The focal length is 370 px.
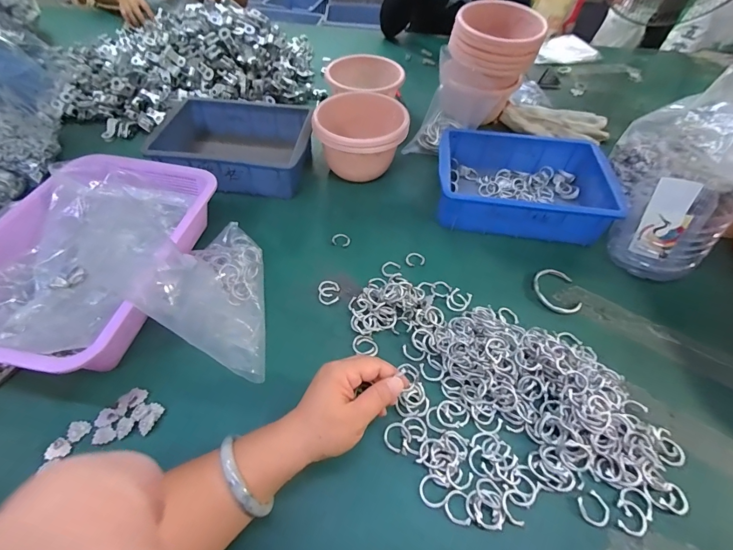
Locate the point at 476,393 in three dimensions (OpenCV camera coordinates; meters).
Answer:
(0.113, 0.123, 0.400)

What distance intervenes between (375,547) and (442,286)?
0.291m

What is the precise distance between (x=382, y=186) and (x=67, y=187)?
0.456 m

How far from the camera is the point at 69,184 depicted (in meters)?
0.465

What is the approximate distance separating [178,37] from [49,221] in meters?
0.497

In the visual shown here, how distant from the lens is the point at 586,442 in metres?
0.378

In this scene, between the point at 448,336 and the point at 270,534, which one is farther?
the point at 448,336

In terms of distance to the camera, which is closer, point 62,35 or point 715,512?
point 715,512

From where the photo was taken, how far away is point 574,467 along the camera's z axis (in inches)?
14.57

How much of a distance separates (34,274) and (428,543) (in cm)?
50.5

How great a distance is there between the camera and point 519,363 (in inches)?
16.22

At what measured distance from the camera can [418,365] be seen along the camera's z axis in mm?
426

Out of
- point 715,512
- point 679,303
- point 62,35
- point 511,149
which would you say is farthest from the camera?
point 62,35

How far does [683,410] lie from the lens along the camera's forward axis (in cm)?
41.8

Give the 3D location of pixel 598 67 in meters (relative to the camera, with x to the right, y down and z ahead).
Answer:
(0.552, -0.499, 0.905)

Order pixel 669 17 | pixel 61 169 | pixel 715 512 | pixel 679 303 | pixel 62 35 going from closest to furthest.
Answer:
pixel 715 512
pixel 61 169
pixel 679 303
pixel 62 35
pixel 669 17

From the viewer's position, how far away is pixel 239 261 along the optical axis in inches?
18.21

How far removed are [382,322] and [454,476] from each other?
0.563ft

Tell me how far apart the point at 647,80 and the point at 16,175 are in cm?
128.3

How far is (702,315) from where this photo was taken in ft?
1.715

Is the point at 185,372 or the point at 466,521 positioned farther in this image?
the point at 185,372

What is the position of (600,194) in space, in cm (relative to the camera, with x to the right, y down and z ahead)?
(33.6, -11.8, 55.3)

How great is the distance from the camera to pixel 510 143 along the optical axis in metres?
0.616
